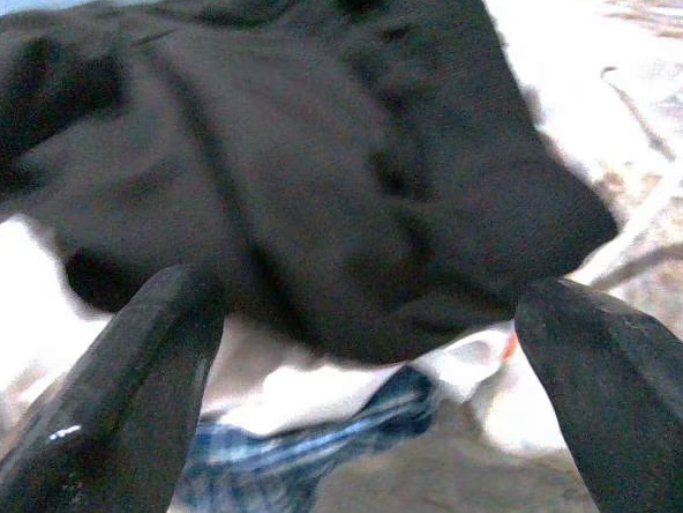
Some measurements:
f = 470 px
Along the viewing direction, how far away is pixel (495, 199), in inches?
8.1
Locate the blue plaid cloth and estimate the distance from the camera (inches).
(308, 445), 8.8 inches
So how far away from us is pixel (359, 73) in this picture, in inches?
9.9
